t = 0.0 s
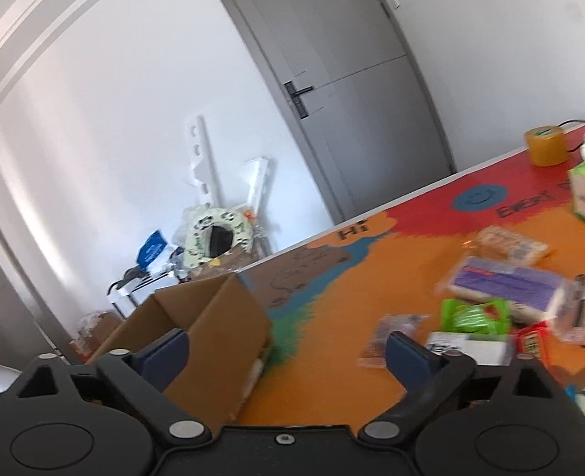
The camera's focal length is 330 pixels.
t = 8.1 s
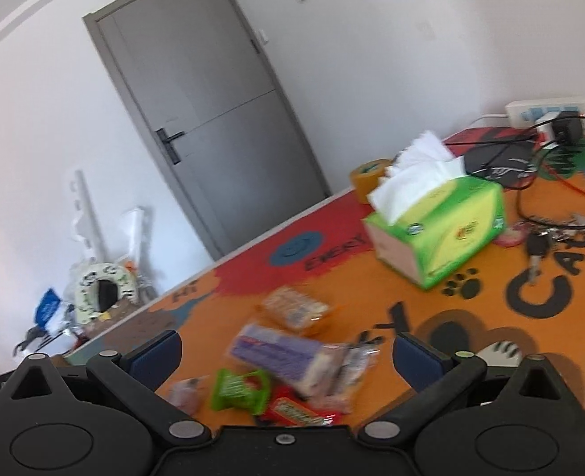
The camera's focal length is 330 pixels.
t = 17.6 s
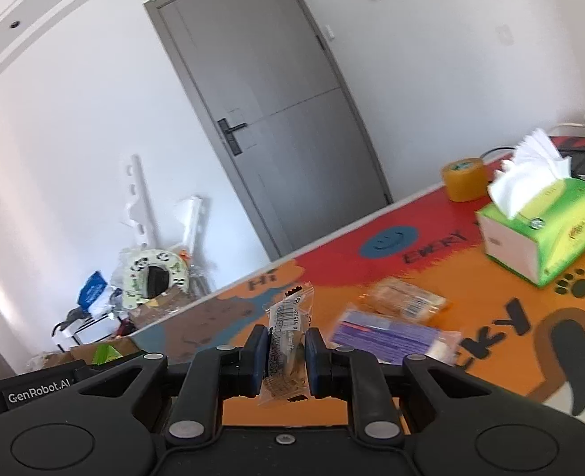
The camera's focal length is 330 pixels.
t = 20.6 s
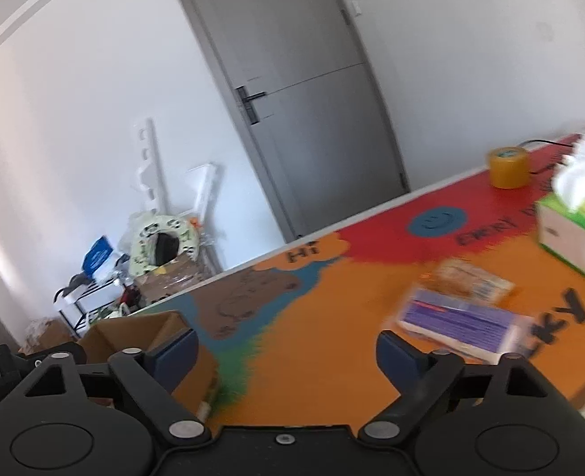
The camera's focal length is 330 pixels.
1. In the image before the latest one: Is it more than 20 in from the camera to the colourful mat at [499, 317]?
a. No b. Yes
a. No
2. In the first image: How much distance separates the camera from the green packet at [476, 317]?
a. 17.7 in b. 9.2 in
b. 9.2 in
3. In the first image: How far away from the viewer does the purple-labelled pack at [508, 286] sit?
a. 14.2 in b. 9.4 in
b. 9.4 in
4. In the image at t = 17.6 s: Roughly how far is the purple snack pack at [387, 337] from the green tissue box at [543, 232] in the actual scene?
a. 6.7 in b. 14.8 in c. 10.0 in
a. 6.7 in
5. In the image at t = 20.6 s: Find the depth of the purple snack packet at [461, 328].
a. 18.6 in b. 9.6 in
b. 9.6 in
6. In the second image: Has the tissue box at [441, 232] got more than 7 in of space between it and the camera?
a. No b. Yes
b. Yes
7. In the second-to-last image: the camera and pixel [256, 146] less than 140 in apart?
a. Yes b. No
a. Yes
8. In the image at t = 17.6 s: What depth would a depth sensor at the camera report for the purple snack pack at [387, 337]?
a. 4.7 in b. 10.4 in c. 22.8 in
b. 10.4 in
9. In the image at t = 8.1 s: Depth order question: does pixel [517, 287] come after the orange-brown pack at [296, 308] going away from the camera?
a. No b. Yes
a. No
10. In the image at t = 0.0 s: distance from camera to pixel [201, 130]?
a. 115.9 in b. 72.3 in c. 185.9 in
b. 72.3 in
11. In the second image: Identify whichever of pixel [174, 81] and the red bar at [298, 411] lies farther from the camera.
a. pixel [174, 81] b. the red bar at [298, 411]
a. pixel [174, 81]
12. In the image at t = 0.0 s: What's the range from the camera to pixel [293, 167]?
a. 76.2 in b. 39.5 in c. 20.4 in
a. 76.2 in
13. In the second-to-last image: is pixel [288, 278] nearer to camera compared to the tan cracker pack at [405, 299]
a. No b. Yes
a. No
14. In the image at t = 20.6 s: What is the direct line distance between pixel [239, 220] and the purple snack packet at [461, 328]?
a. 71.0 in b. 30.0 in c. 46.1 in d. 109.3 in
a. 71.0 in
